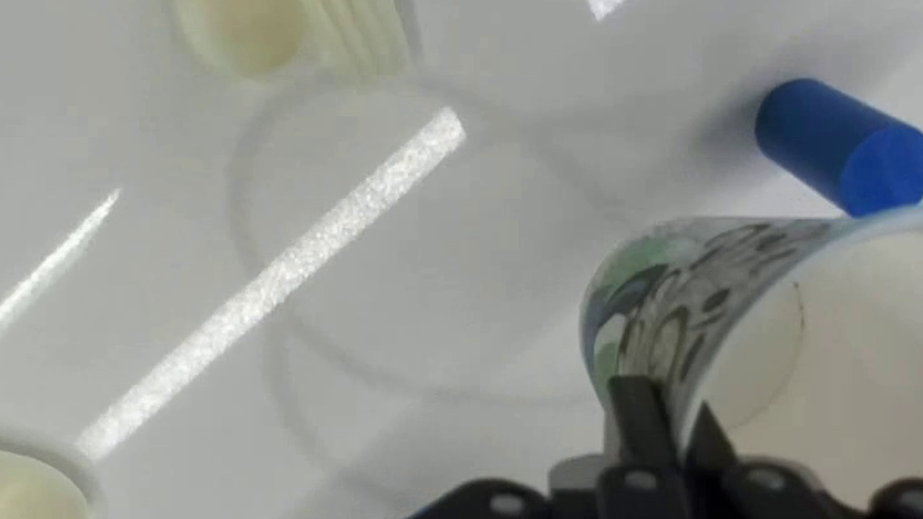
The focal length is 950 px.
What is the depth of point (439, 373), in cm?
34.5
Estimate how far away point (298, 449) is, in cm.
34.9
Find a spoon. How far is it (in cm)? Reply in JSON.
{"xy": [12, 491], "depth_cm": 32.9}
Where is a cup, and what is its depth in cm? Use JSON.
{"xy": [908, 342], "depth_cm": 20.0}
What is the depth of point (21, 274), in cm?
30.4
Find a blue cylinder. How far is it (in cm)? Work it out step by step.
Position in the image: (838, 142)
Edges: (821, 193), (866, 103)
Apparent span = sqrt((866 - 821)^2 + (193 - 103)^2) = 101 px
Real span: about 2.9 cm
Distance from the camera = focal length * real span / apparent span = 950 * 2.9 / 101 = 27.3 cm
